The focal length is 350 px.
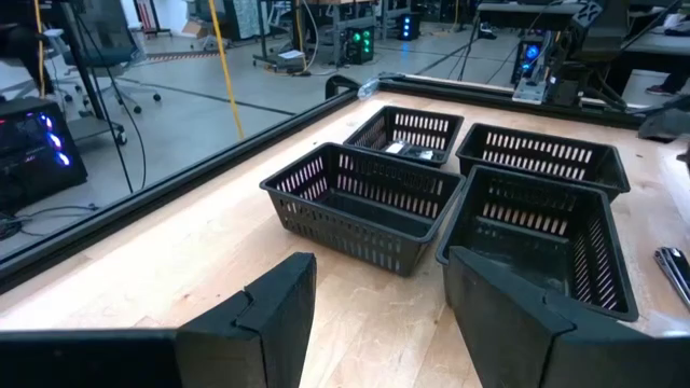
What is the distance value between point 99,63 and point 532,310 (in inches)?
134.10

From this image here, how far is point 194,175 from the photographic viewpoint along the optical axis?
0.41m

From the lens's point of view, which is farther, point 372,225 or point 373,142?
point 373,142

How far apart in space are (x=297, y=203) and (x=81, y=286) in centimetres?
18.5

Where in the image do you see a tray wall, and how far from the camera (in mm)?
(356,205), 375 mm

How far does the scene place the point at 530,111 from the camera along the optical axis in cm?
64.1

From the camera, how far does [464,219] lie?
304 mm

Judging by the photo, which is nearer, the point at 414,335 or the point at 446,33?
the point at 414,335

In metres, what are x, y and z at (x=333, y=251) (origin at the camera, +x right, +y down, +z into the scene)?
(-0.013, 0.049, 0.314)

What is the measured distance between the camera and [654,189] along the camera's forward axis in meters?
0.41

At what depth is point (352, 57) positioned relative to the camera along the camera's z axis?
4.71m

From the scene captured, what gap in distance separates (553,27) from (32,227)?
238.4 cm

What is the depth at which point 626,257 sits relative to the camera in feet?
1.02

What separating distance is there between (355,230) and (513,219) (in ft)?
0.56

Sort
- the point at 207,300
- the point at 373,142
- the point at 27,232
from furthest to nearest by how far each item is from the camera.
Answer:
the point at 27,232 → the point at 373,142 → the point at 207,300

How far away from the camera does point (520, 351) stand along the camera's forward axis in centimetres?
6.8

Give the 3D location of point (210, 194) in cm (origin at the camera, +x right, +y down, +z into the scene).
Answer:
(-15.6, -0.3, 39.7)

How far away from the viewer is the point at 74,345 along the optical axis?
1.40 inches
